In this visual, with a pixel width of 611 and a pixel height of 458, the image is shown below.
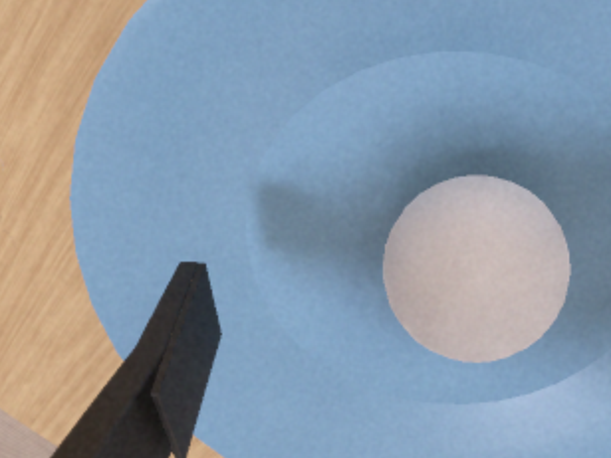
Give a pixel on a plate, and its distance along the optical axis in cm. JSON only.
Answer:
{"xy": [413, 90], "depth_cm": 15.1}

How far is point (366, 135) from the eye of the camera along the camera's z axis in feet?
0.52

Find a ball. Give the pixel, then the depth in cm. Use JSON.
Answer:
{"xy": [477, 268], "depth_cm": 13.0}

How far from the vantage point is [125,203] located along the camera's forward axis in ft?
0.55

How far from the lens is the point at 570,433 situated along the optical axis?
0.19 m

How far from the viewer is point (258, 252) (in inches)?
7.19
